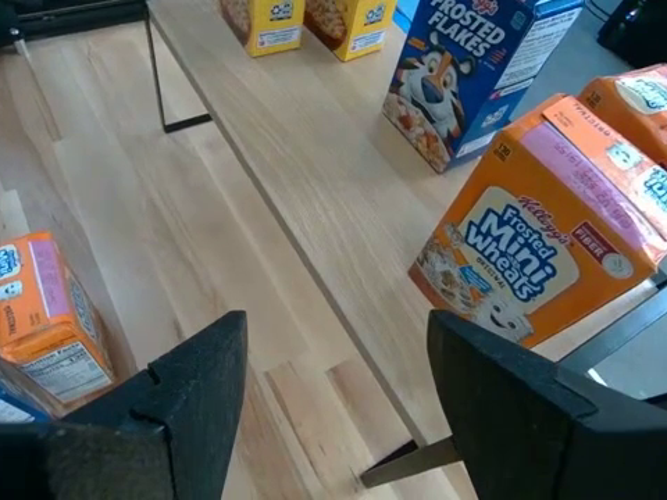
Q1. Please determine whether the point at column 370, row 139 is closer to the camera than the point at column 192, row 168.
(A) No
(B) Yes
A1. B

Q2. Please determine whether the point at column 320, row 167 is closer to the camera than the point at column 620, row 40.
(A) No
(B) Yes
A2. B

Q3. Please determine whether the point at column 330, row 299 is closer to the camera than the point at column 346, row 442.
(A) Yes
(B) No
A3. A

Q4. Find the distance between the point at column 170, row 382 and the camera.
(A) 35 mm
(B) 68 mm
A4. B

Q5. Any idea how far the point at column 192, row 168 is from the point at column 620, row 40?
(A) 2694 mm
(B) 1246 mm
A5. A

Q6. distance the point at column 346, row 442 and the point at column 170, row 382
(A) 71 mm
(B) 319 mm
(C) 150 mm
(D) 679 mm
A6. B

